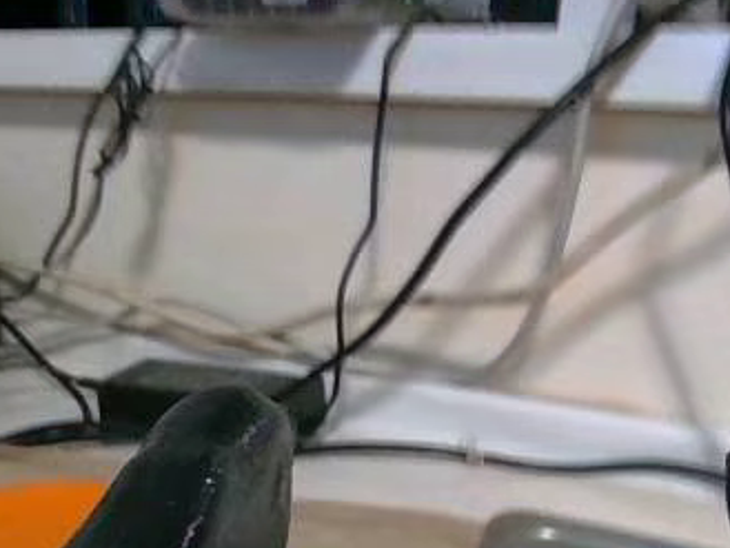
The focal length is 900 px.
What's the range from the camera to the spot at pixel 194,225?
Somewhere near 58.7 centimetres.

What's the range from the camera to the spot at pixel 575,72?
Somewhere near 42.2 centimetres.

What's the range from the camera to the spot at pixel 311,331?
Somewhere near 54.0 centimetres.

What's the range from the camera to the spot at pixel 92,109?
Somewhere near 60.5 centimetres.

